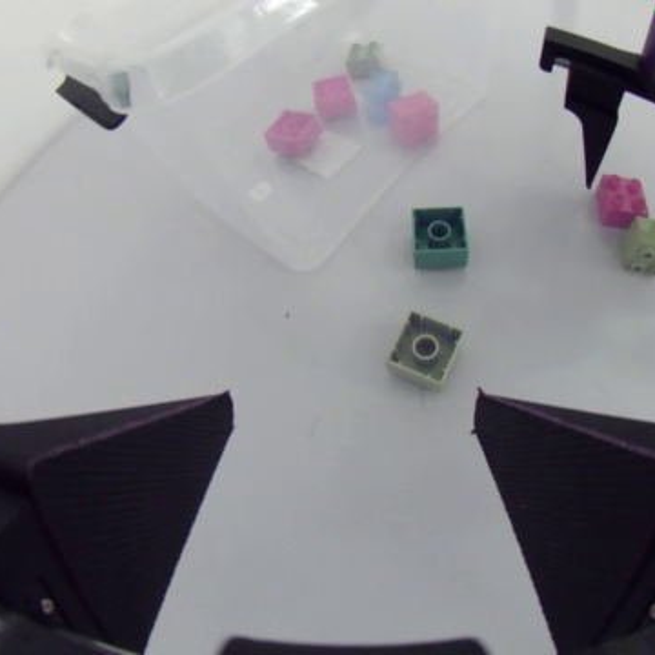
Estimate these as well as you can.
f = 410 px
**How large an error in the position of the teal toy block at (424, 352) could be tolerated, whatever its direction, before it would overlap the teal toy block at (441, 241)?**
0.036 meters

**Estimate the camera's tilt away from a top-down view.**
26°

